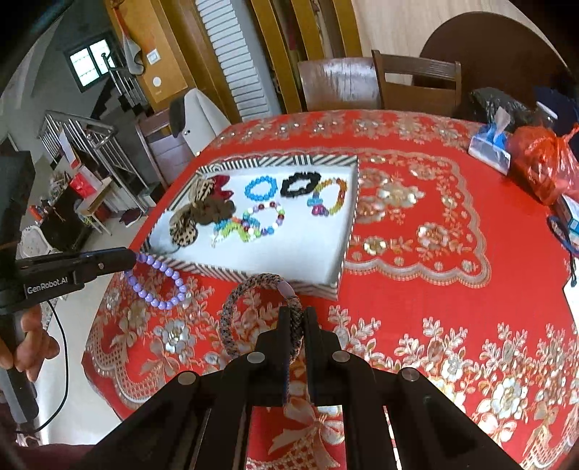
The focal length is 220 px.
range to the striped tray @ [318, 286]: 8 in.
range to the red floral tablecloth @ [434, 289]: 8 in.
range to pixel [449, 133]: 15 in.
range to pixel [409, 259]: 9 in.
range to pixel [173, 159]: 36 in.
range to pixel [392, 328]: 8 in.
